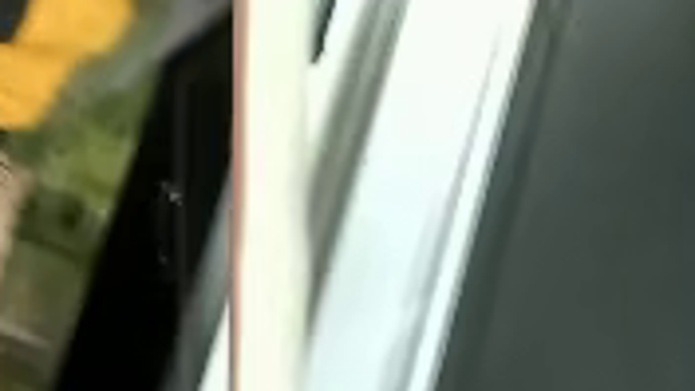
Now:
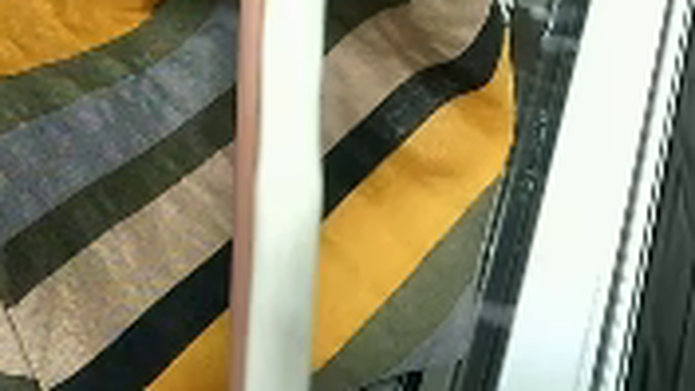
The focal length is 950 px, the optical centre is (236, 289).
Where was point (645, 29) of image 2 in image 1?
out of view
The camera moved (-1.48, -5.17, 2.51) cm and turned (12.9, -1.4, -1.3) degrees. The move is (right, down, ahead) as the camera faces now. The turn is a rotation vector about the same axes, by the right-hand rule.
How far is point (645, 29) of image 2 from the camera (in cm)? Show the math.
Match in image 1: out of view, so can't triangulate
Estimated depth ≈ 36.0 cm
